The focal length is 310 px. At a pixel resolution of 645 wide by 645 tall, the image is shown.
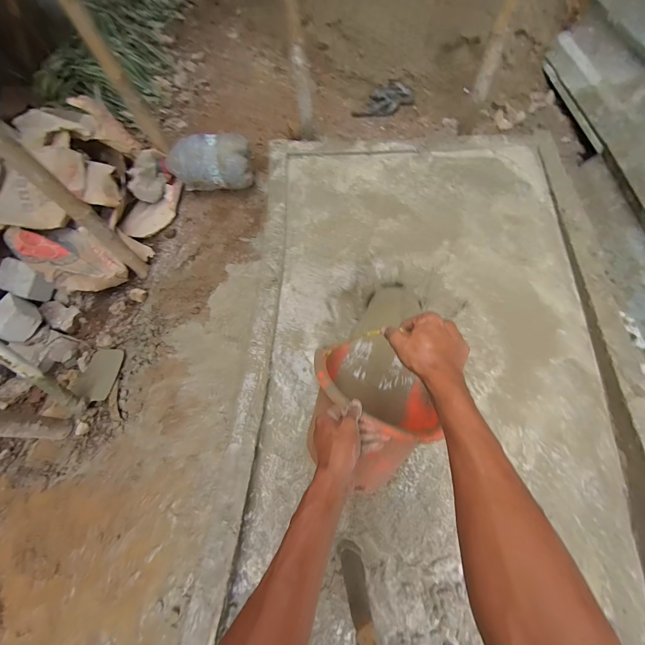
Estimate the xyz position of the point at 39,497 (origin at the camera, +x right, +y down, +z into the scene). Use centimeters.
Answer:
(-105.4, 65.5, 114.3)

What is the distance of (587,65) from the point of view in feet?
5.501

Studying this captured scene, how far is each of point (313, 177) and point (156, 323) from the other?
976 mm

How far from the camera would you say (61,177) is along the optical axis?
1.330 metres

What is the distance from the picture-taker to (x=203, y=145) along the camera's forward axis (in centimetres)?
150.1

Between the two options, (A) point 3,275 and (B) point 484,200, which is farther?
(A) point 3,275

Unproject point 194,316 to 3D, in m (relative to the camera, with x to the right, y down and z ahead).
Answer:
(-0.576, -0.025, 1.380)

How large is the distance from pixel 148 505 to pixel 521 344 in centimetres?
137.5

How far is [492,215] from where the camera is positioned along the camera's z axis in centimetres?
122.6

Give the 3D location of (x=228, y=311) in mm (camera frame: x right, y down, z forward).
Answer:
(-418, -47, 1363)

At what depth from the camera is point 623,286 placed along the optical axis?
1172mm

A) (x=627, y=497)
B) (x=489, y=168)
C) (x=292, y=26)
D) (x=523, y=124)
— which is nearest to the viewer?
(x=627, y=497)

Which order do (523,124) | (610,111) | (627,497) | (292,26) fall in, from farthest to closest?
(523,124)
(610,111)
(292,26)
(627,497)

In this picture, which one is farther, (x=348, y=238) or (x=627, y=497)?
(x=348, y=238)

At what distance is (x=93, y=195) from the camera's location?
4.762 feet

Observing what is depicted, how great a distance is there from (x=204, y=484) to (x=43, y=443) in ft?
2.240

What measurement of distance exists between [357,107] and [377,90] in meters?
0.156

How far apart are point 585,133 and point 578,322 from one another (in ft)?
4.178

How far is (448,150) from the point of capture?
1384 mm

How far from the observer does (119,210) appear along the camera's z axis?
1.481 m

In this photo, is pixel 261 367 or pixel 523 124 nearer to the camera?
pixel 261 367

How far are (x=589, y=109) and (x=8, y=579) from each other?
126.04 inches

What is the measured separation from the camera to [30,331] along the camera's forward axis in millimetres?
1306
